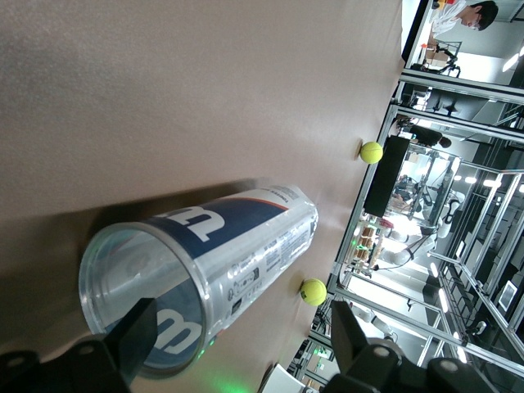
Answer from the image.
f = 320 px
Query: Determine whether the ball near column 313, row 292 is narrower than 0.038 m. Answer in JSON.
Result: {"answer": false}
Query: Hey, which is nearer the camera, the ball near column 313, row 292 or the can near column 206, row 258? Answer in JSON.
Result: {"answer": "can"}
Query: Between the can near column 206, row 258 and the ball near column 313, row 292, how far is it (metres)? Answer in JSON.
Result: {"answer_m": 0.705}
